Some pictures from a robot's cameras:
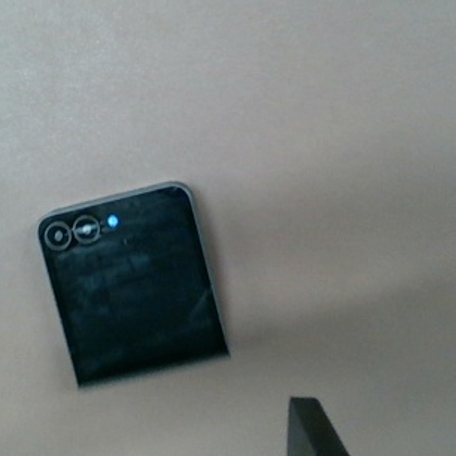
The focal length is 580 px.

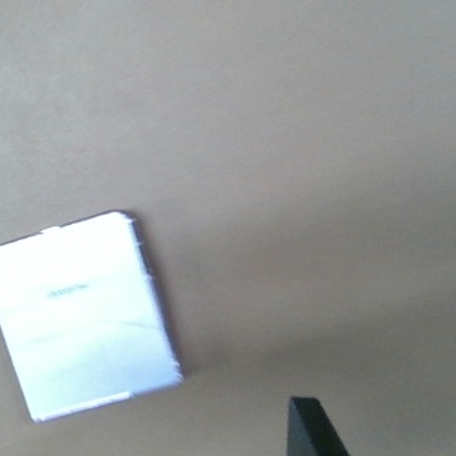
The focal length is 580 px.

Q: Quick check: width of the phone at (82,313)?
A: 8.0 cm
